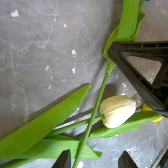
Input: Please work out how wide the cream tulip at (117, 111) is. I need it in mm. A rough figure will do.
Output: 43 mm
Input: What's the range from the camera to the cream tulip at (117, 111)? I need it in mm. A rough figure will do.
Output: 145 mm
